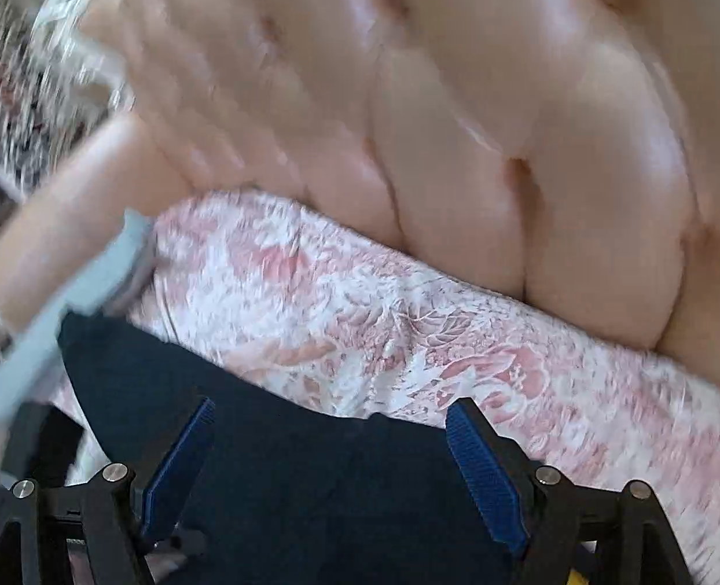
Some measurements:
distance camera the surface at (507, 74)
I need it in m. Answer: The depth is 0.162 m.
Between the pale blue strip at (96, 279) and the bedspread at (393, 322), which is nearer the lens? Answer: The closer one is the bedspread.
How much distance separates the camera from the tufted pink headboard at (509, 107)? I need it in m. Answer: 0.178 m from the camera.
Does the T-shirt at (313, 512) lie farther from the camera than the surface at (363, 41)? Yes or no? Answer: No
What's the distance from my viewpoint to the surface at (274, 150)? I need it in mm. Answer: Depth: 397 mm.
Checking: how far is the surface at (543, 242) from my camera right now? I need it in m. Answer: I'd estimate 0.226 m.
